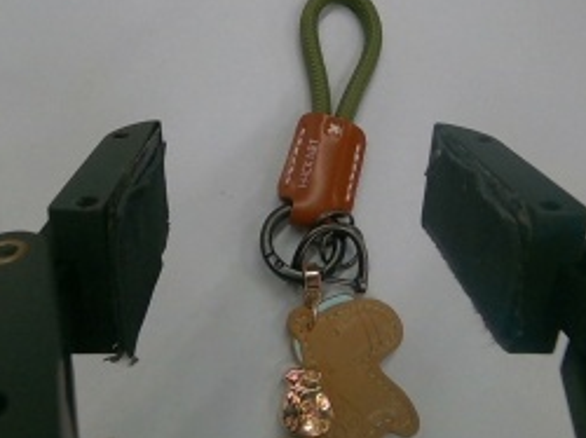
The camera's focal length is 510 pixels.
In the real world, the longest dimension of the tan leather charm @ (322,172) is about 3.8 cm.
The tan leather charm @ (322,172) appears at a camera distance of 16.8 cm.
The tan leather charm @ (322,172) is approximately 2.4 cm in width.
